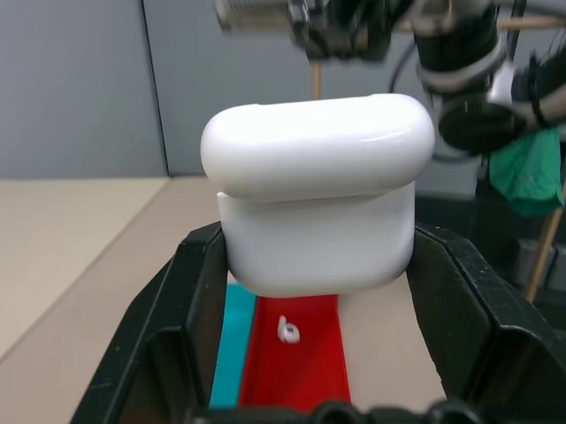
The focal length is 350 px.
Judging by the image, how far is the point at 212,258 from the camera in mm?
82

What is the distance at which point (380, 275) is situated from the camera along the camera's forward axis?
0.087m

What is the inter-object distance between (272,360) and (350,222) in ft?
0.709

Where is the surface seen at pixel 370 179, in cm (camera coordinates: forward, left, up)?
(7.4, -1.8, 0.7)

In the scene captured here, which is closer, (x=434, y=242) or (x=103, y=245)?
(x=434, y=242)

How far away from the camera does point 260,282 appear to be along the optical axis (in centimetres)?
8.9

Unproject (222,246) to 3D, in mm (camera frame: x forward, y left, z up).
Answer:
(90, 16, -8)

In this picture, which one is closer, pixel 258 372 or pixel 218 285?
pixel 218 285

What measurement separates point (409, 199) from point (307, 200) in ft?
0.081

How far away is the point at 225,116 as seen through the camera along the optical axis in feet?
0.249

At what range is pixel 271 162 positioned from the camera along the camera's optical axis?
0.072 metres

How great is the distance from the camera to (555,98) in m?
0.272

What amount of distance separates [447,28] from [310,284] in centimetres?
24.7

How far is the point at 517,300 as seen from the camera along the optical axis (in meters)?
0.061

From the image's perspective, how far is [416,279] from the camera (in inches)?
3.46

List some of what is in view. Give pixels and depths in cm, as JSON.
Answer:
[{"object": "white case", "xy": [317, 191], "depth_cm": 7.7}]

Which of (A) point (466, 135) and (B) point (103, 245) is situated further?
(B) point (103, 245)

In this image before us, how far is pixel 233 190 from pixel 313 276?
0.030 meters
